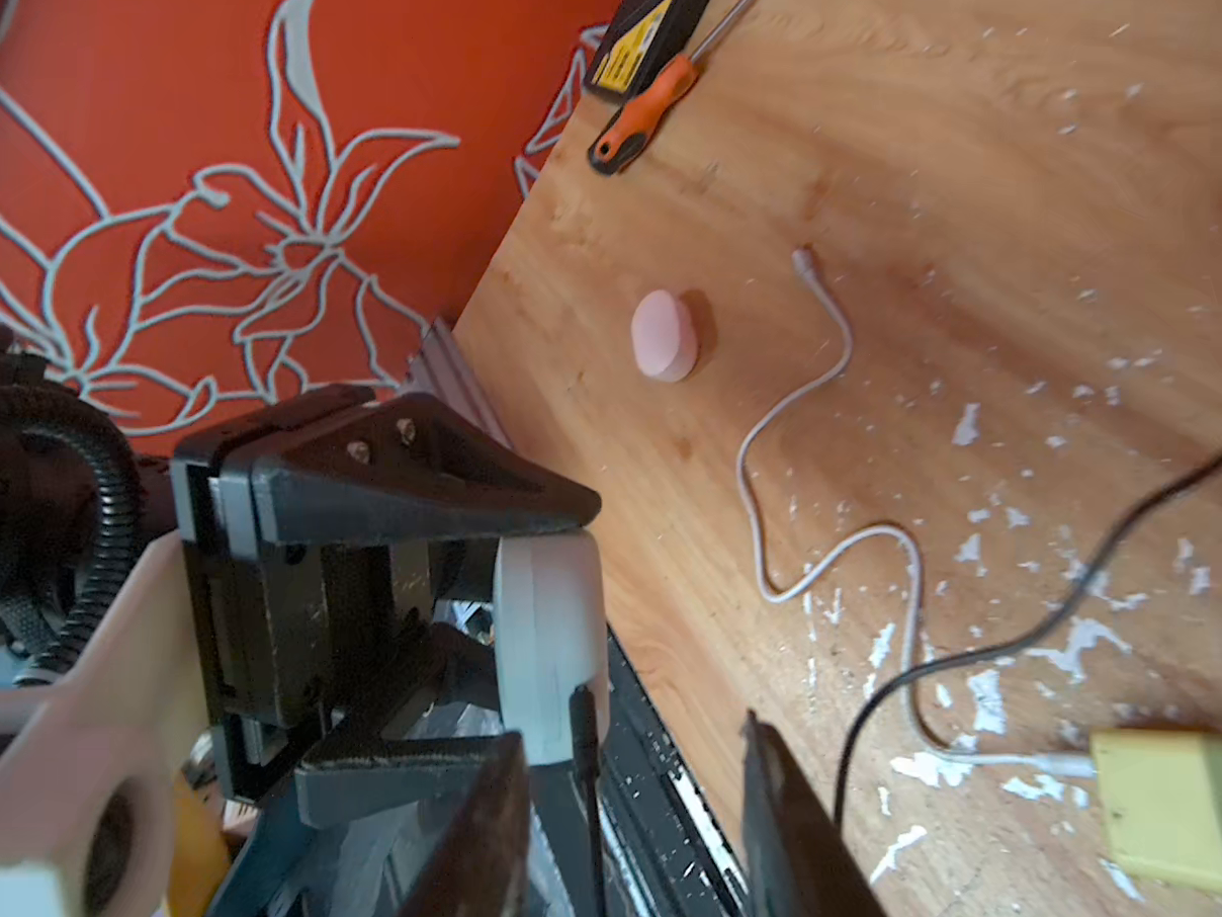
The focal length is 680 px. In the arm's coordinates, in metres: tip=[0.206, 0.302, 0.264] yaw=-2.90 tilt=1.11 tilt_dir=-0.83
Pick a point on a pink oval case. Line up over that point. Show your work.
Pink oval case: at (666, 334)
Spot straight below the gripper: (1090, 746)
Gap right in the picture ~ -0.186 m
Gap up in the picture ~ 0.223 m
Picture right, in the arm's axes = (cos(yaw), sin(yaw)) = (cos(-2.90), sin(-2.90)) = (-0.971, -0.239)
Picture up, in the arm's axes = (-sin(yaw), cos(yaw)) = (0.239, -0.971)
Move = gap right * picture right + gap up * picture up = -0.186 * (-0.971, -0.239) + 0.223 * (0.239, -0.971) = (0.234, -0.172) m
Goal = tip + move = (0.206, 0.302) + (0.234, -0.172) = (0.440, 0.130) m
Length of the move = sqrt(0.234**2 + (-0.172)**2) = 0.290 m
Already lined up (within 0.02 m)? 0.290 >= 0.02, so no
